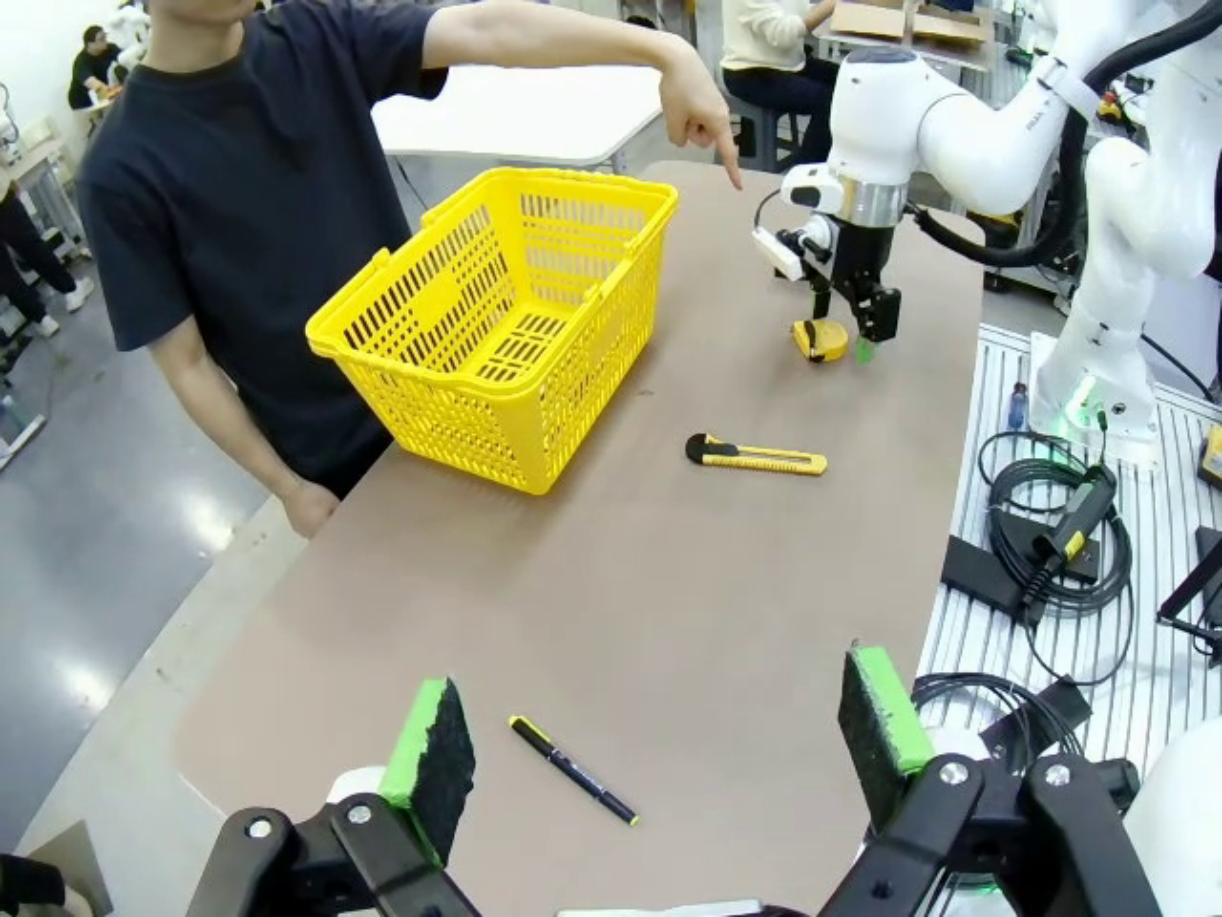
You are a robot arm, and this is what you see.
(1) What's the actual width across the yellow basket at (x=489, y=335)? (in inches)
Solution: 10.9 in
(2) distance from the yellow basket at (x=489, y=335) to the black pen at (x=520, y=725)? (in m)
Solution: 0.495 m
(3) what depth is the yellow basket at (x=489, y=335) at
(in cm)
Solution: 84.7 cm
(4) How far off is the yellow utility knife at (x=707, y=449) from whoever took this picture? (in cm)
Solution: 70.1 cm
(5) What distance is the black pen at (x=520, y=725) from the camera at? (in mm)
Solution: 532 mm
